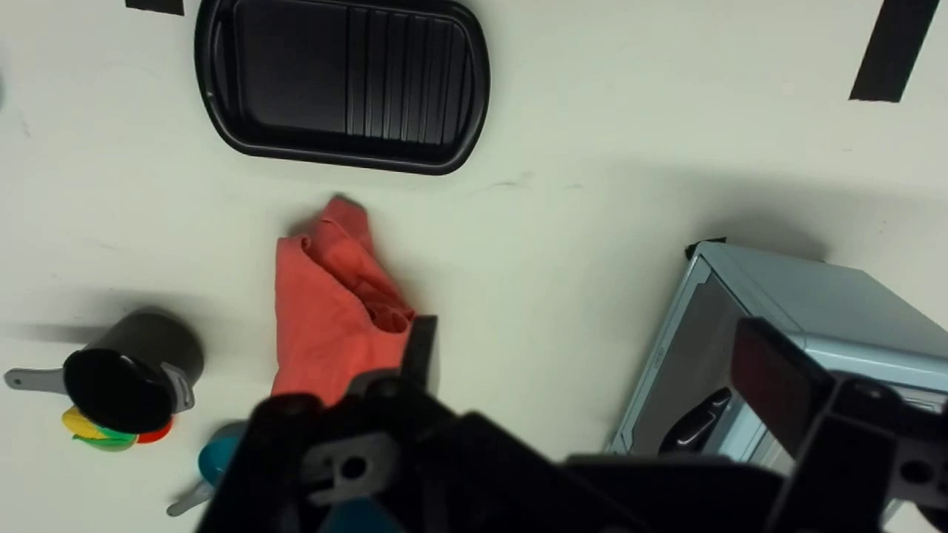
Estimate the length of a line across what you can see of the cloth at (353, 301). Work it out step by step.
Physical span ~ 13.3 cm
Endpoints: (275, 299), (406, 303)
Span in pixels = sqrt((406 - 275)**2 + (303 - 299)**2) = 131 px
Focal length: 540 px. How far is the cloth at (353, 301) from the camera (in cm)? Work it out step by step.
Distance from the camera = focal length * physical span / span in pixels = 540 * 13.3 / 131 = 54.8 cm
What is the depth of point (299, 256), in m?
0.525
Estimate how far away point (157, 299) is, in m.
0.614
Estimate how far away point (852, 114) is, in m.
0.526
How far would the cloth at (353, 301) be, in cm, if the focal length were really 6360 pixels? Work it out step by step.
Distance from the camera = focal length * physical span / span in pixels = 6360 * 13.3 / 131 = 645.7 cm
